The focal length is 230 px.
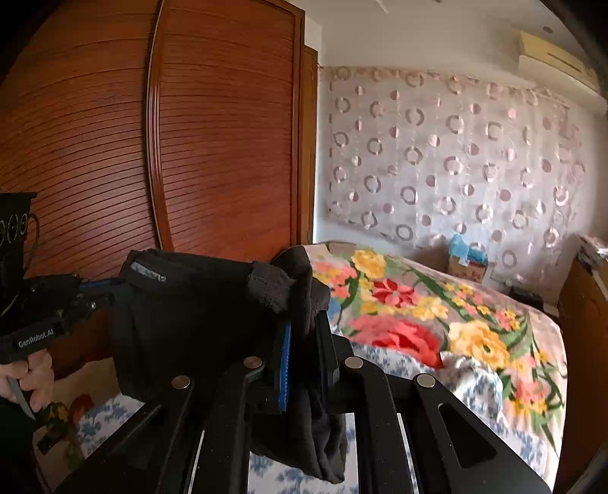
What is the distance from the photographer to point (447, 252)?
1.607m

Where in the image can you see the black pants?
(190, 323)

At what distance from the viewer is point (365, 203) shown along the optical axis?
1930 mm

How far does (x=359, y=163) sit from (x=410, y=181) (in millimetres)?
458

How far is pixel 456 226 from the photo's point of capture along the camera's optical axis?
4.922 feet

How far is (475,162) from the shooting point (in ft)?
4.048

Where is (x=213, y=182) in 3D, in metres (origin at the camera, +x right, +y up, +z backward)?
(-0.318, 0.298, -0.801)

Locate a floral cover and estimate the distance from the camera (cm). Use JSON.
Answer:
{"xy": [437, 315], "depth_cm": 80.0}

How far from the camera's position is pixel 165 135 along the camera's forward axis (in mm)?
587

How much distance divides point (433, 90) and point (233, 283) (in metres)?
1.944

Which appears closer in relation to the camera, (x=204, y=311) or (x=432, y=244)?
(x=204, y=311)

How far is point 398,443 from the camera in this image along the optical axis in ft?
0.134

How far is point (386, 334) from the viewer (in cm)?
72.5

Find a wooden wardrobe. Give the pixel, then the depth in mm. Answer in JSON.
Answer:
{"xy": [190, 152], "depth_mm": 683}

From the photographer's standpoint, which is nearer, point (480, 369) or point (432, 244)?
point (480, 369)

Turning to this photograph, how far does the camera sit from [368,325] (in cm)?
76.6

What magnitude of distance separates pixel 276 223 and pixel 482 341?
3.444ft

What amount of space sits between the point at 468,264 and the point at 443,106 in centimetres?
114.6

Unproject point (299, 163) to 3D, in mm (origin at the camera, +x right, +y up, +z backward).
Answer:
(-5, 498, -1126)

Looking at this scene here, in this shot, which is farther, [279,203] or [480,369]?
[279,203]
